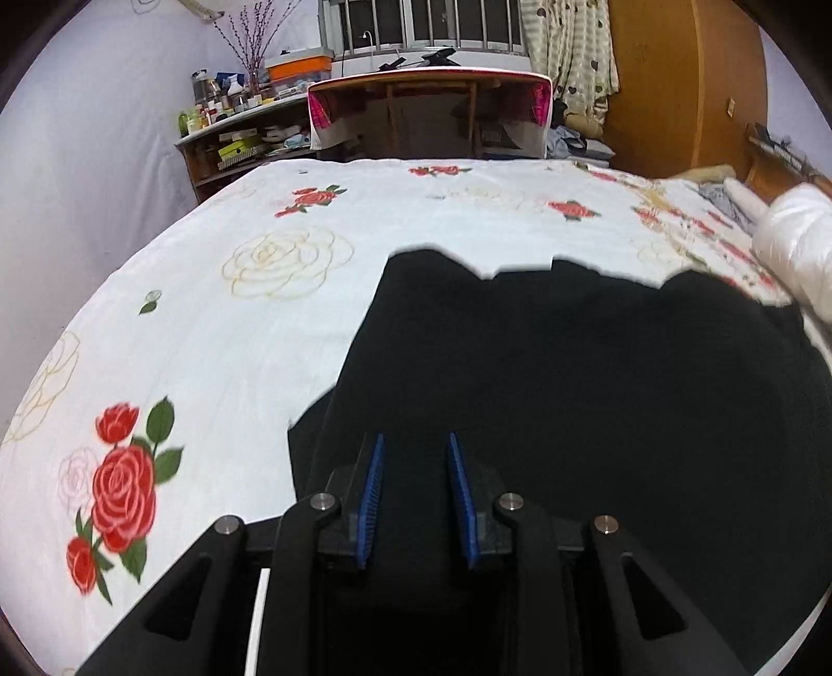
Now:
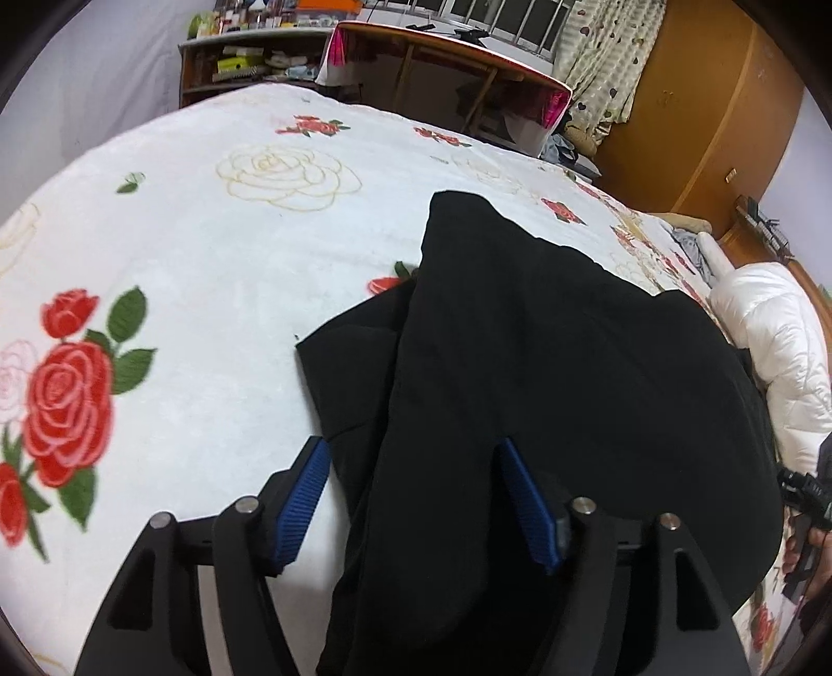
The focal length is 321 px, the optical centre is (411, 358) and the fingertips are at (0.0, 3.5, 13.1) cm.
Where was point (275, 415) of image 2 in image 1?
[272, 493]
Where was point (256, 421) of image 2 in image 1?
[257, 499]
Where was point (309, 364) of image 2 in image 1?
[292, 449]
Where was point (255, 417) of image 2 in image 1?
[256, 496]
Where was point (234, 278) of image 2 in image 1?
[240, 379]
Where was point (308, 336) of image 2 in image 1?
[297, 421]
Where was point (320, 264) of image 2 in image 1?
[311, 349]
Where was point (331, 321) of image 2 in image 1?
[313, 405]
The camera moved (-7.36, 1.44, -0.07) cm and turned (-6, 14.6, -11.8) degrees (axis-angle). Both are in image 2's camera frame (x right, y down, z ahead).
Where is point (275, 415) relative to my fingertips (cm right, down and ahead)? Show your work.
In image 1: (272, 493)
Lens distortion: too large to triangulate
Depth ≈ 15.4 cm
Right of the camera ≈ -7.0 cm
Down from the camera ≈ 3.0 cm
Offset = (right, down, depth) - fingertips = (-7.0, 3.0, 15.4) - (0.0, 3.5, 13.1) = (-7.0, -0.5, 2.3) cm
Would the fingertips close on that exact spot? no
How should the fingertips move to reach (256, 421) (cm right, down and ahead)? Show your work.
In image 1: (257, 499)
Lens distortion: too large to triangulate
Depth ≈ 14.8 cm
Right of the camera ≈ -7.9 cm
Down from the camera ≈ 3.3 cm
Offset = (right, down, depth) - fingertips = (-7.9, 3.3, 14.8) - (0.0, 3.5, 13.1) = (-7.9, -0.2, 1.7) cm
Would the fingertips close on that exact spot? no
